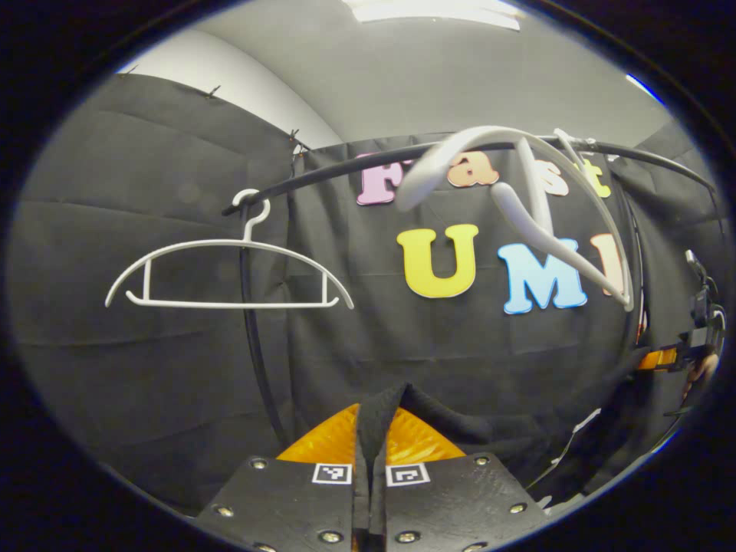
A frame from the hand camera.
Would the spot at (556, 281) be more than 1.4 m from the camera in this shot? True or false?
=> False
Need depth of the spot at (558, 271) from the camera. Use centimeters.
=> Around 55.7 cm.
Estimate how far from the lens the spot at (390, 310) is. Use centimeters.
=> It's about 71.9 cm away.
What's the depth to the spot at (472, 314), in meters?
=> Depth: 0.638 m.
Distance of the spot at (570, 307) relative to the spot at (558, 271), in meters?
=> Roughly 0.126 m in a straight line.
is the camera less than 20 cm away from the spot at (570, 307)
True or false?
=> False
